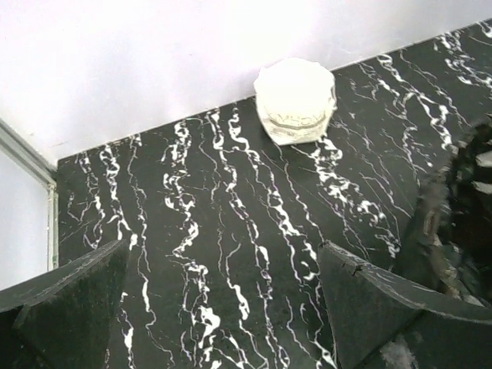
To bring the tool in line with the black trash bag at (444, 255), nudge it right.
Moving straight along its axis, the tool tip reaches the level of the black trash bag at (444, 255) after 1.1 inches.
